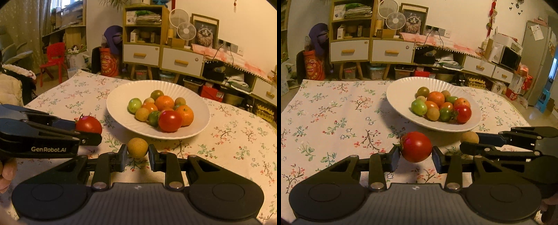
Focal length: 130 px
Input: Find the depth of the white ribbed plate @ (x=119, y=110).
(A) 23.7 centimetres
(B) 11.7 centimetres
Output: (A) 23.7 centimetres
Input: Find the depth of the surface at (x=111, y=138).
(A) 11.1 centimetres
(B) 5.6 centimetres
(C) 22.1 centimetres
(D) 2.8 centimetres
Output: (C) 22.1 centimetres
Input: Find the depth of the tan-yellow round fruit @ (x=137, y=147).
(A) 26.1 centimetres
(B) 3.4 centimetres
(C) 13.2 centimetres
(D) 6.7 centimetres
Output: (C) 13.2 centimetres
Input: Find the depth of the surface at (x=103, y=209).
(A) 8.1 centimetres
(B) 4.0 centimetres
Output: (B) 4.0 centimetres
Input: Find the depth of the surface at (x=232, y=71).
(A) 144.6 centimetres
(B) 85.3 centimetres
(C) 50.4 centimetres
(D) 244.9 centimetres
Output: (B) 85.3 centimetres
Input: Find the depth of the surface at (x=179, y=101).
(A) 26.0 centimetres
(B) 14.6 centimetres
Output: (A) 26.0 centimetres
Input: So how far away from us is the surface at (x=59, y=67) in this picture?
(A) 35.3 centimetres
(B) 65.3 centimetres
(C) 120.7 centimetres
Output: (C) 120.7 centimetres
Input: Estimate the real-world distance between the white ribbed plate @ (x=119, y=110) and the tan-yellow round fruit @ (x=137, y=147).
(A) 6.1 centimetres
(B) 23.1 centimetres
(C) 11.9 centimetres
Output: (C) 11.9 centimetres
